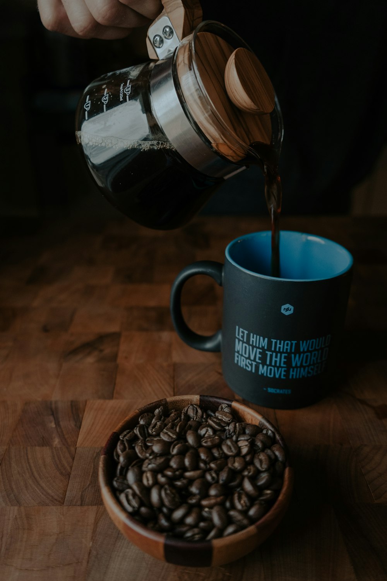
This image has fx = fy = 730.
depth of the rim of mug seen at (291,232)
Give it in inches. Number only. 20.6
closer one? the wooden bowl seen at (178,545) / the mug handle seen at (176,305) wooden bowl
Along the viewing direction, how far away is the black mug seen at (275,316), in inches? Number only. 17.7
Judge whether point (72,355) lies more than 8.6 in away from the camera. yes
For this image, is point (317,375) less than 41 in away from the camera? yes
